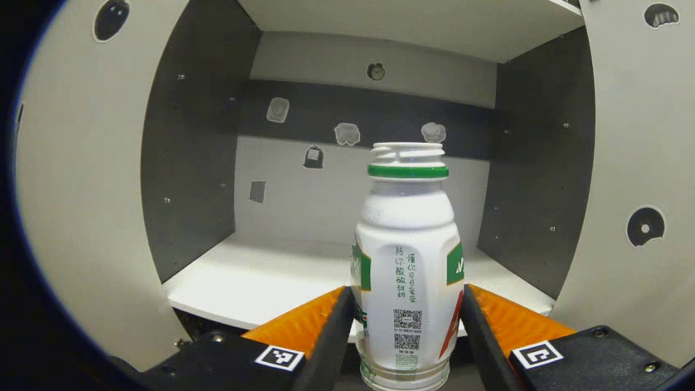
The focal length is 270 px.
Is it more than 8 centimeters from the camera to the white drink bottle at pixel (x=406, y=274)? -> Yes
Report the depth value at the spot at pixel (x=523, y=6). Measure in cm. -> 19.7
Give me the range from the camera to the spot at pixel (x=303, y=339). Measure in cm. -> 9.7
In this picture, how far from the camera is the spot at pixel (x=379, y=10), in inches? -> 12.1
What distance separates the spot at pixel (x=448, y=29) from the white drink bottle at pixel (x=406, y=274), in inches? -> 16.7
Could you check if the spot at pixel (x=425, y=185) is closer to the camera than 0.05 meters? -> No
